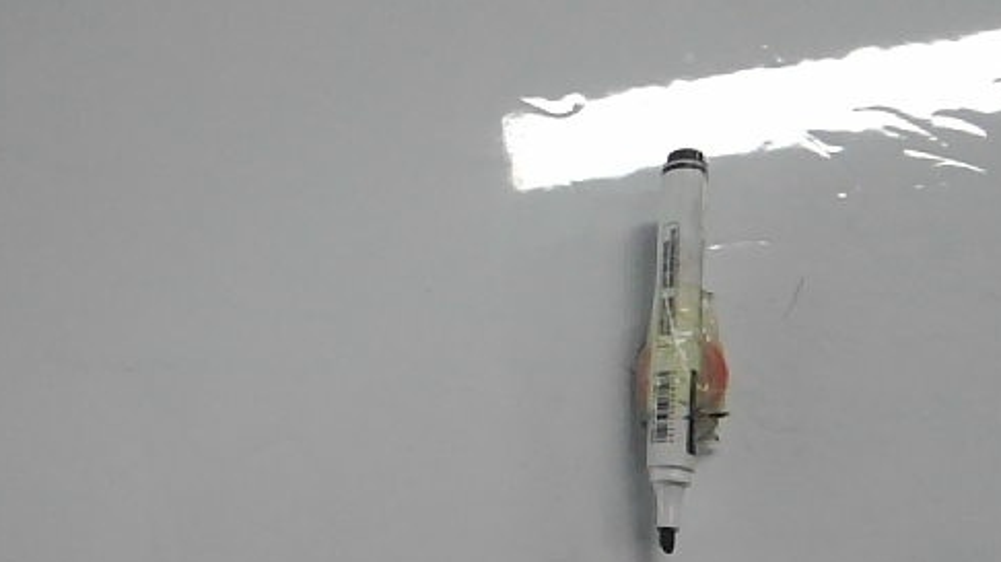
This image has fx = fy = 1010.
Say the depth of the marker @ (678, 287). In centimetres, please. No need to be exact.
approx. 33 cm
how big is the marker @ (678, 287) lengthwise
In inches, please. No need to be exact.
approx. 5 in
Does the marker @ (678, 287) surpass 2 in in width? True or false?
false
